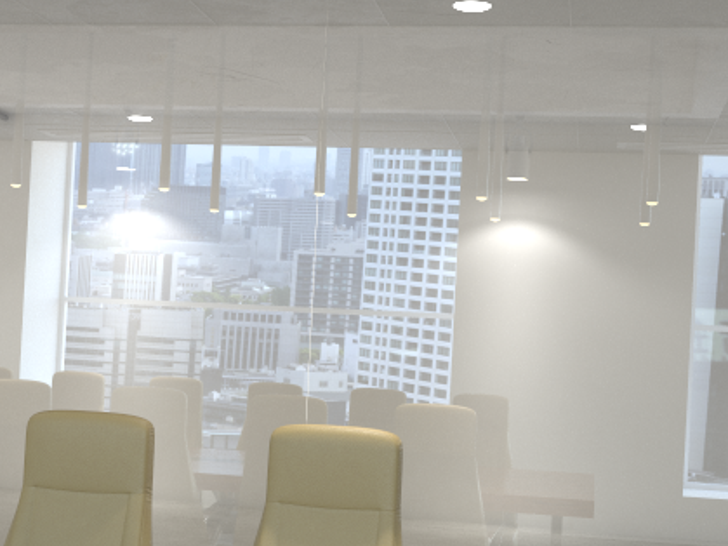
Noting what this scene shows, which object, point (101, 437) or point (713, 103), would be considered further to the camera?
point (713, 103)

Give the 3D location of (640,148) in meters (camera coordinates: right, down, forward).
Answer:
(1.14, -0.51, 6.56)

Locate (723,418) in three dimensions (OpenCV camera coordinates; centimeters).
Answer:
(147, 60, 644)

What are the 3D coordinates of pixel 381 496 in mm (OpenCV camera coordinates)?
(55, 712, 4909)

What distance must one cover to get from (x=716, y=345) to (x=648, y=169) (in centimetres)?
78

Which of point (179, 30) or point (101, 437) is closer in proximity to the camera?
point (101, 437)

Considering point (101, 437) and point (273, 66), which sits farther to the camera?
point (273, 66)

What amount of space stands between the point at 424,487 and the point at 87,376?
159cm

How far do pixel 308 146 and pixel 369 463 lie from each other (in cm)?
219

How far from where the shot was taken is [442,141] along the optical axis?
6675mm

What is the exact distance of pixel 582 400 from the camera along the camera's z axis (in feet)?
21.4

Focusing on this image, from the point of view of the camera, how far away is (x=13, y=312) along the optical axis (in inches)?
272

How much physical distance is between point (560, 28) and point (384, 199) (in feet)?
3.36

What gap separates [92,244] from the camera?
6.88 meters

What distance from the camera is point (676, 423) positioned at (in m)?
6.47

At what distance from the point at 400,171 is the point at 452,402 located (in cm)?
102

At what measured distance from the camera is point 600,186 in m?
6.57

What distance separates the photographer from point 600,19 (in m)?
6.61

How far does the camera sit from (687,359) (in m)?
6.47

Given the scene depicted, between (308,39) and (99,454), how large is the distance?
8.23 ft

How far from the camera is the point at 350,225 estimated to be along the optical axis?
6.71 metres
